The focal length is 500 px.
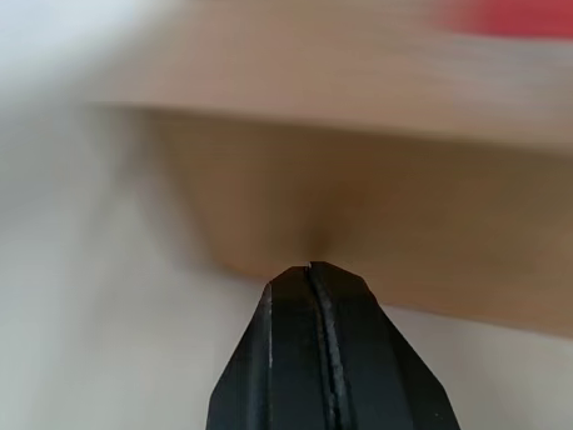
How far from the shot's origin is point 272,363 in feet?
0.203

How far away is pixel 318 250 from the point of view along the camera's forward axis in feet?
0.297

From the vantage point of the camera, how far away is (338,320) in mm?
69

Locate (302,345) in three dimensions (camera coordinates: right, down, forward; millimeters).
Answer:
(2, 17, 65)

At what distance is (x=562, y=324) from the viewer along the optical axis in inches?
3.58

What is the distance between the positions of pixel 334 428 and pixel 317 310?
1.9 cm

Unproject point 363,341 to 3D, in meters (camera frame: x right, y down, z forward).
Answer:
(0.010, 0.017, 0.066)

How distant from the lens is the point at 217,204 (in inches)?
3.46

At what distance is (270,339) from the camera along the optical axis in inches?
2.58

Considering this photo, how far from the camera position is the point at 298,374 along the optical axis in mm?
61

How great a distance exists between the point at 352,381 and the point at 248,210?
37mm

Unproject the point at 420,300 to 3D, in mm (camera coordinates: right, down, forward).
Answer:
(26, 17, 95)

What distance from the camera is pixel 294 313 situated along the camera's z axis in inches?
2.78

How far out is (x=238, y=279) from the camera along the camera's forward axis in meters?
0.107
